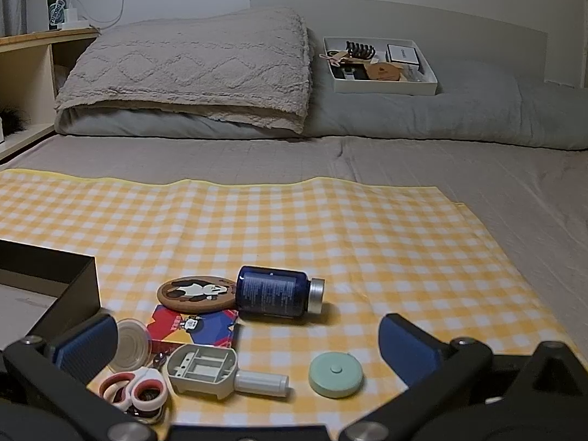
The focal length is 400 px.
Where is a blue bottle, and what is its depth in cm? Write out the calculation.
Position in the image: (265, 291)
Endpoints: (236, 289), (323, 297)
Size in the image = sqrt((323 - 236)^2 + (297 - 289)^2) = 87 px
Real size ≈ 9.0 cm
Depth = focal length * real size / size in the image = 400 * 9.0 / 87 = 41.4 cm
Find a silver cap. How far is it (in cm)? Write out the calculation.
Position in the image: (316, 287)
Endpoints: (314, 314), (317, 278)
Size in the image = sqrt((317 - 314)^2 + (314 - 278)^2) = 36 px
Real size ≈ 3.7 cm
Depth = focal length * real size / size in the image = 400 * 3.7 / 36 = 41.1 cm
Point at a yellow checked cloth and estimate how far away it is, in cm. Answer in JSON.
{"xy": [410, 252], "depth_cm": 54.7}
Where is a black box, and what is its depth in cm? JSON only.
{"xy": [1, 291], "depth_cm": 44.0}
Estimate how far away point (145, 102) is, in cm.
109.1
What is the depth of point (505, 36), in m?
1.265
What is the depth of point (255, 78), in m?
1.036
